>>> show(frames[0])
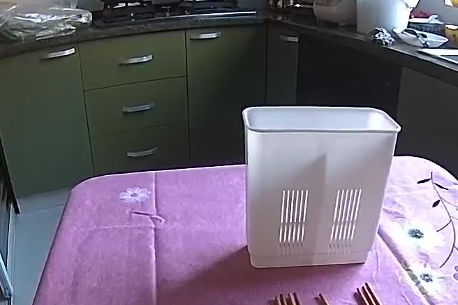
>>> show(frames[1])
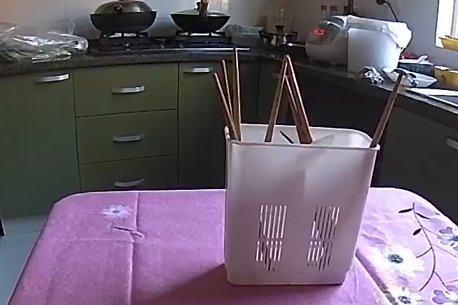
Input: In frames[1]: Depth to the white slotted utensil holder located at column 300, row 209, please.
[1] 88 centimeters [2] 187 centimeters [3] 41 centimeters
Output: 3
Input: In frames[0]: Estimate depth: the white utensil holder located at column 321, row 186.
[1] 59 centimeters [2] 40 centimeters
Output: 2
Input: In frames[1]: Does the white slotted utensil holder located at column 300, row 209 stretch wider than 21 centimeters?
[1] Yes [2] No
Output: 2
